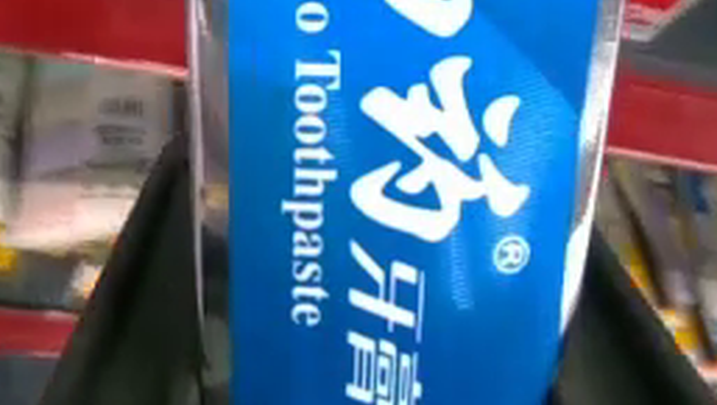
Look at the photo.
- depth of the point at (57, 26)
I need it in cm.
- ~33.6 cm
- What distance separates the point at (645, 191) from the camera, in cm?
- ~95.1 cm
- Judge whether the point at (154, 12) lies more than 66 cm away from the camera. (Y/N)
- N
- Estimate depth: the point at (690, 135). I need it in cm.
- ~44.6 cm
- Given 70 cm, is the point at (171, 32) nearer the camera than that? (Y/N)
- Y
